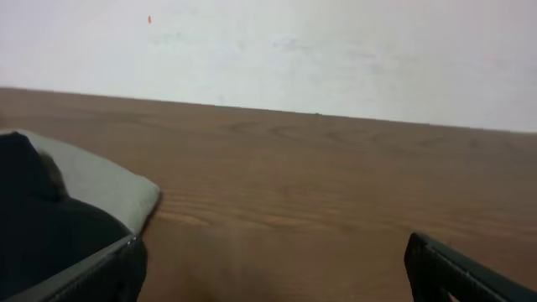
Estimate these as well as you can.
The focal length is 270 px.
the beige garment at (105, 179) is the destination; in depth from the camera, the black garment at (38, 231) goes farther
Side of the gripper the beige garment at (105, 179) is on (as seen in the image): left
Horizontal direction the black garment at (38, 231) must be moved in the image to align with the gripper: right.
